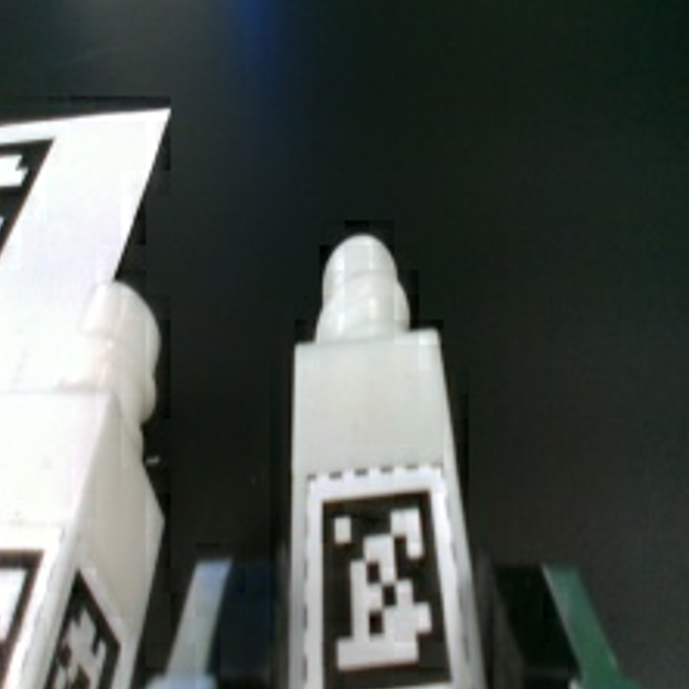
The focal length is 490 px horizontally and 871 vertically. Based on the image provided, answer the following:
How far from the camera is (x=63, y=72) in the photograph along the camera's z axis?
24.0 cm

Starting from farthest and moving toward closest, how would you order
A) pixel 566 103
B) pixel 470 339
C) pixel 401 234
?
pixel 566 103
pixel 401 234
pixel 470 339

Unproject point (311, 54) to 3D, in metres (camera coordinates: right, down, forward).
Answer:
(-0.015, -0.075, 0.224)

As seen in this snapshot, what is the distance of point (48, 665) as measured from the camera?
0.292ft

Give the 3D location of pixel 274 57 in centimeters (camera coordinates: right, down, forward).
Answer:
(-3.2, -7.4, 22.6)

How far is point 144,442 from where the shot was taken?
5.58 inches

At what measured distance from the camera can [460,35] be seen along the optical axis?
21.7 centimetres

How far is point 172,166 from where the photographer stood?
7.80 inches

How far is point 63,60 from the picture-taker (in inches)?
9.63

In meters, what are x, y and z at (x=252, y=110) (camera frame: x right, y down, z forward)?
(-0.039, -0.056, 0.209)

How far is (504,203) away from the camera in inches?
6.64

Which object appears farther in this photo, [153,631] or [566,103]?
[566,103]

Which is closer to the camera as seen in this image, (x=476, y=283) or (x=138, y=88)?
(x=476, y=283)

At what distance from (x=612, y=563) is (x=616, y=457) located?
0.70 inches

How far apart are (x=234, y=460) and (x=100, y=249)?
8.1cm

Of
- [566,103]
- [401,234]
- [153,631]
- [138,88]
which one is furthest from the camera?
[138,88]

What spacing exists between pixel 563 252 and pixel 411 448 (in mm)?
95

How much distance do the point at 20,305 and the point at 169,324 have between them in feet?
0.184

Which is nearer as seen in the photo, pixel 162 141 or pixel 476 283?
pixel 476 283

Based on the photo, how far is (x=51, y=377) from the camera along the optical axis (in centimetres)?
15.6

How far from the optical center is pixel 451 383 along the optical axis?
140 mm

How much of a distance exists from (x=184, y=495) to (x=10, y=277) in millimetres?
96
